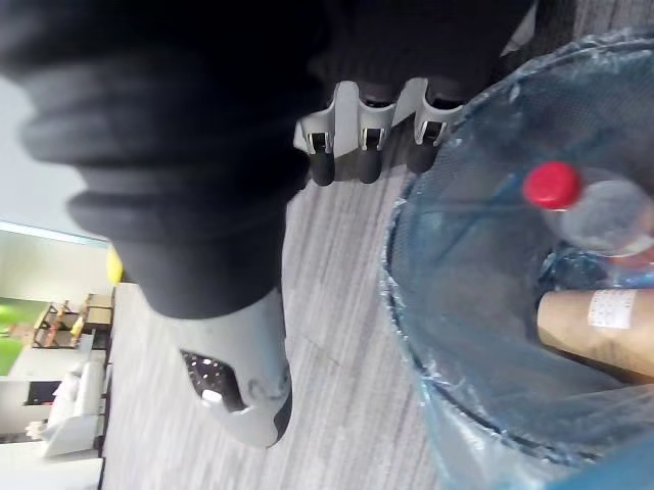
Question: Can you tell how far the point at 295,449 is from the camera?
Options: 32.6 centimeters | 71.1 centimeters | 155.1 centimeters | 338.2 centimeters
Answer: 71.1 centimeters

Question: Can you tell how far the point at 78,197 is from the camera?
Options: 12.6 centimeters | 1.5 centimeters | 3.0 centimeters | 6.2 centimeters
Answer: 6.2 centimeters

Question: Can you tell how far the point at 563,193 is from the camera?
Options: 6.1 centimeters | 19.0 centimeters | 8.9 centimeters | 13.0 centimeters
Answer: 19.0 centimeters

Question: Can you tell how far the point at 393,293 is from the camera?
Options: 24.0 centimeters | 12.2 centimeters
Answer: 24.0 centimeters

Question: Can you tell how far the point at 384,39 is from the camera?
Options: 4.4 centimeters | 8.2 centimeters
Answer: 8.2 centimeters

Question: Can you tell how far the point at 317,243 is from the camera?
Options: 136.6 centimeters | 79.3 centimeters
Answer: 79.3 centimeters

